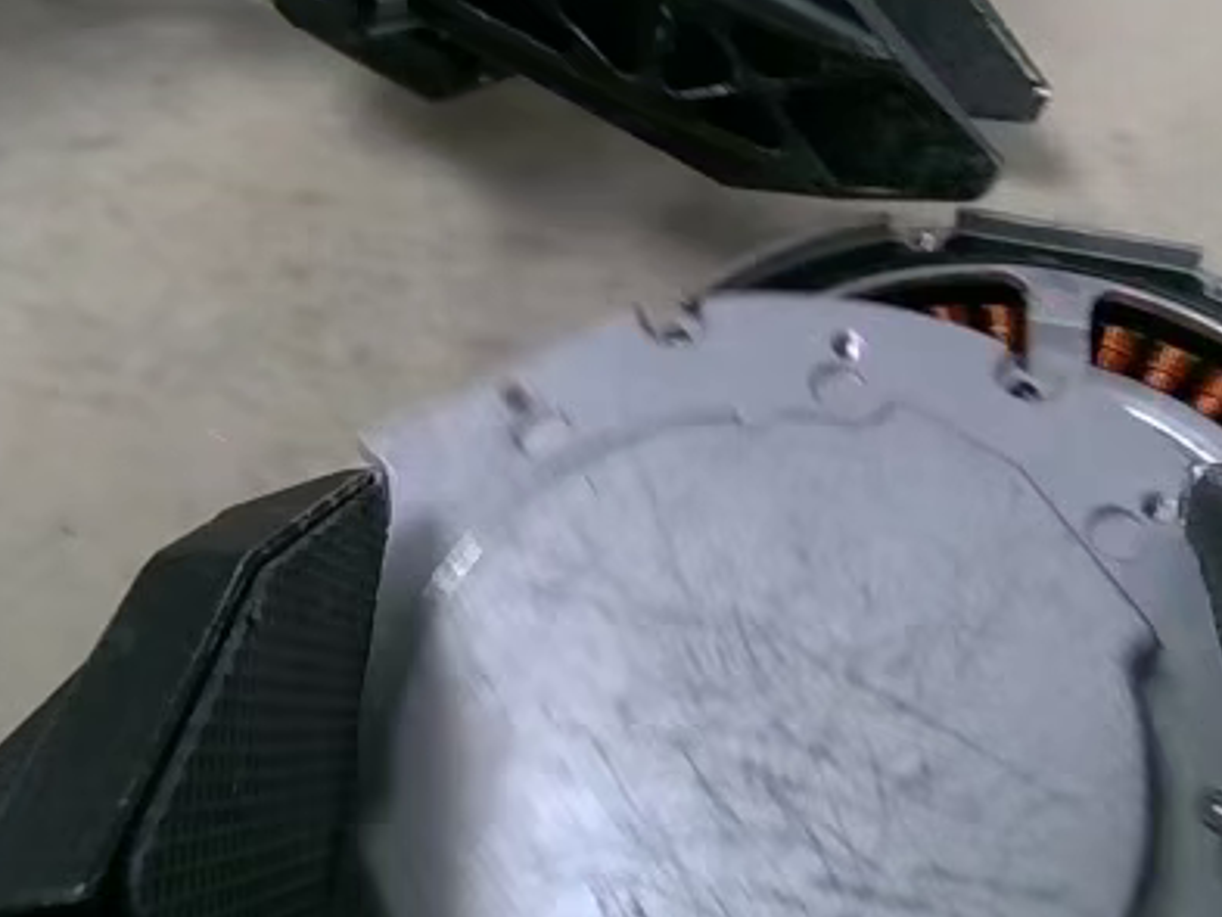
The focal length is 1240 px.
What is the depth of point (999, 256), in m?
0.14
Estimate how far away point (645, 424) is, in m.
0.11
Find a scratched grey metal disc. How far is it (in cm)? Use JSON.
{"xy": [763, 828], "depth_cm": 8.6}
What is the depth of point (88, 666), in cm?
6.7
